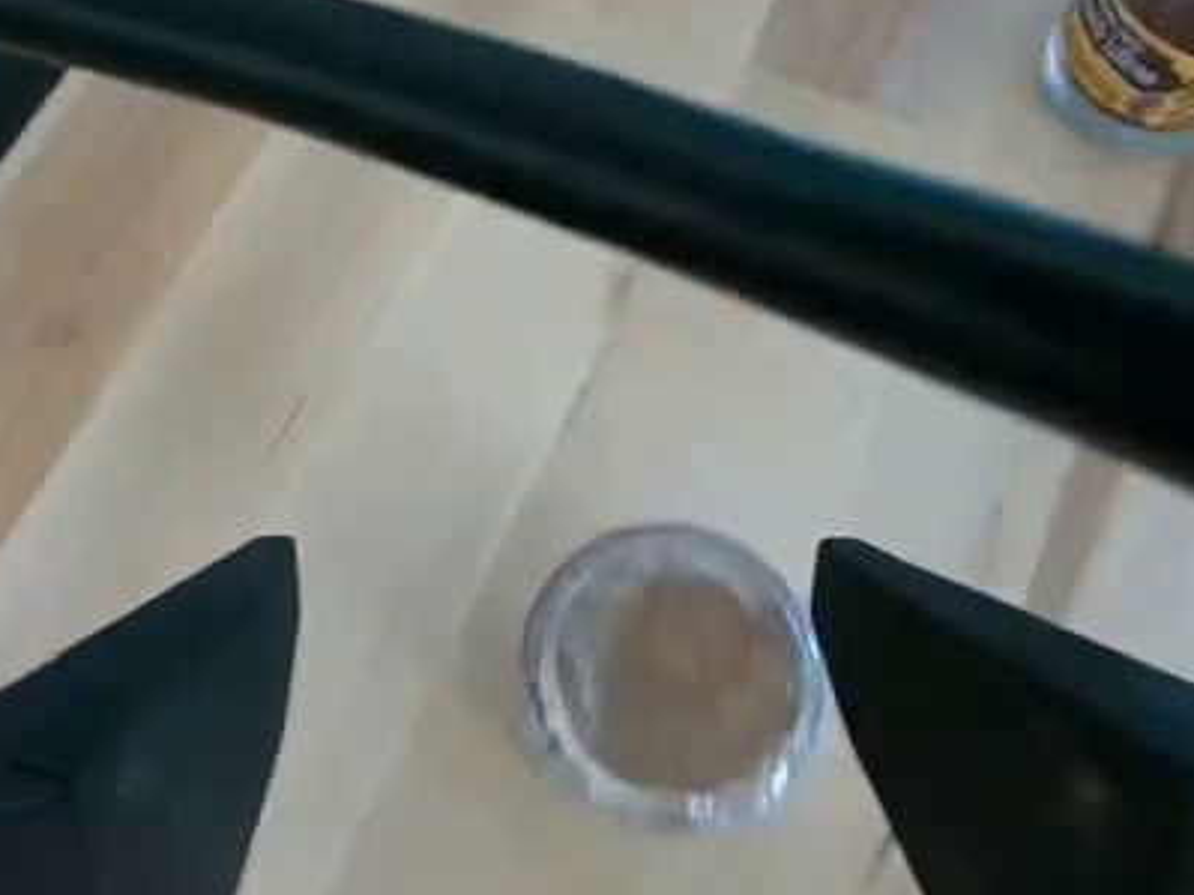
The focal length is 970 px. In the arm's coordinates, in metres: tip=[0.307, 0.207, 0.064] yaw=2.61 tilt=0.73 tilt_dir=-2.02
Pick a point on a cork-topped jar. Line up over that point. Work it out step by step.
Cork-topped jar: pixel (671, 669)
Going straight down, the gripper lands at: (552, 655)
Error right in the picture ≈ 0.022 m
Error up in the picture ≈ -0.002 m
Picture right, in the arm's axes = (cos(yaw), sin(yaw)) = (cos(2.61), sin(2.61)) = (-0.862, 0.507)
Picture up, in the arm's axes = (-sin(yaw), cos(yaw)) = (-0.507, -0.862)
Move = error right · picture right + error up · picture up = 0.022 · (-0.862, 0.507) + (-0.002) · (-0.507, -0.862) = (-0.018, 0.013) m
Target = tip + move = (0.307, 0.207) + (-0.018, 0.013) = (0.289, 0.220) m
Distance to move = √((-0.018)² + 0.013²) = 0.022 m
Lined up already (within 0.02 m)? 0.022 ≥ 0.02, so no
